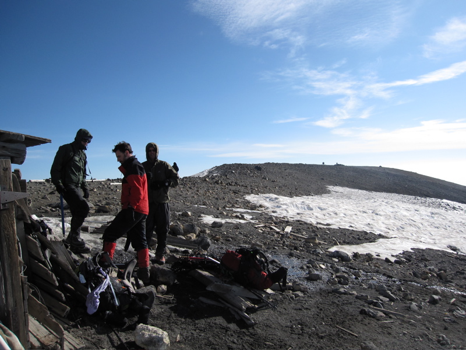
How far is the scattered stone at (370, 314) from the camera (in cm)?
503.1
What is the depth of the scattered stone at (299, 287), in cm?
566.8
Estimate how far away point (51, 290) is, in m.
3.562
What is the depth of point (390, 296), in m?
5.945
